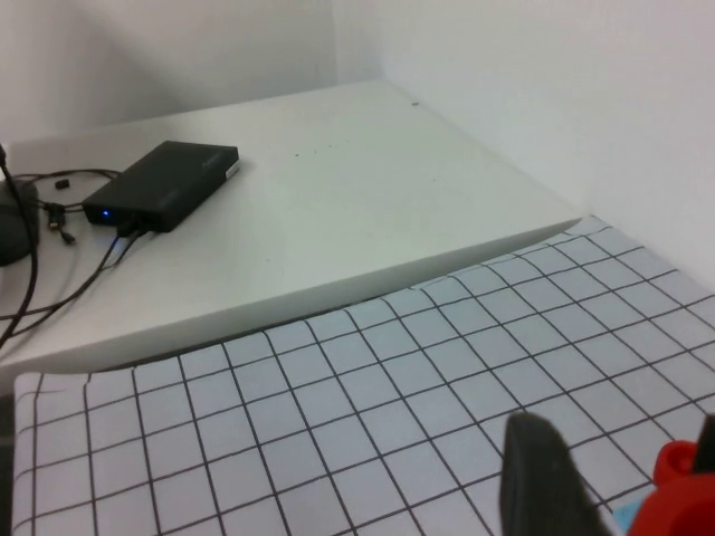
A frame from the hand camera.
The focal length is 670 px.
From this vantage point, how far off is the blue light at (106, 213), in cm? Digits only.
77.5
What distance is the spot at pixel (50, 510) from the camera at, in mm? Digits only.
456
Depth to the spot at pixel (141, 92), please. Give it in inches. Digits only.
46.4
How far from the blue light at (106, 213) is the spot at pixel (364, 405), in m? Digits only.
0.423
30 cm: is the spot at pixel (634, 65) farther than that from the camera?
yes
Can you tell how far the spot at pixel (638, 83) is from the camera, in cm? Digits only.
62.5
